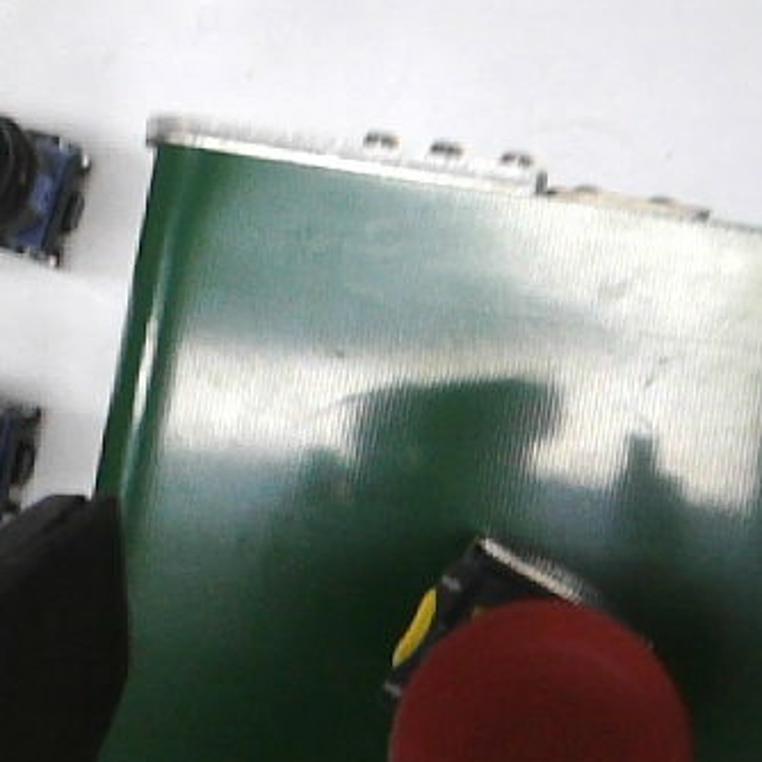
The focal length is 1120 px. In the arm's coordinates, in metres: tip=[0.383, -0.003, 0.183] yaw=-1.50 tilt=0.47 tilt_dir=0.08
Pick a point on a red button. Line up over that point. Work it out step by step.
Red button: at (541, 749)
Where the gripper would land: (478, 541)
Gap right in the image ≈ 0.008 m
Gap up in the image ≈ -0.020 m
Image right, in the arm's axes = (cos(yaw), sin(yaw)) = (cos(-1.50), sin(-1.50)) = (0.071, -0.997)
Image up, in the arm's axes = (-sin(yaw), cos(yaw)) = (0.997, 0.071)
Move = gap right · image right + gap up · image up = 0.008 · (0.071, -0.997) + (-0.020) · (0.997, 0.071) = (-0.019, -0.009) m
Target = tip + move = (0.383, -0.003) + (-0.019, -0.009) = (0.364, -0.012) m
Distance to move = √((-0.019)² + (-0.009)²) = 0.021 m
Lined up to begin with (within 0.02 m)? 0.021 ≥ 0.02, so no
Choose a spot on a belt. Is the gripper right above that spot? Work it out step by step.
Belt: at (678, 402)
Where the gripper would land: (478, 541)
Gap right in the image ≈ 0.038 m
Gap up in the image ≈ 0.027 m
Image right, in the arm's axes = (cos(yaw), sin(yaw)) = (cos(-1.50), sin(-1.50)) = (0.071, -0.997)
Image up, in the arm's axes = (-sin(yaw), cos(yaw)) = (0.997, 0.071)
Move = gap right · image right + gap up · image up = 0.038 · (0.071, -0.997) + 0.027 · (0.997, 0.071) = (0.030, -0.036) m
Target = tip + move = (0.383, -0.003) + (0.030, -0.036) = (0.413, -0.039) m
Distance to move = √(0.030² + (-0.036)²) = 0.047 m
Lined up (within 0.02 m)? 0.047 ≥ 0.02, so no
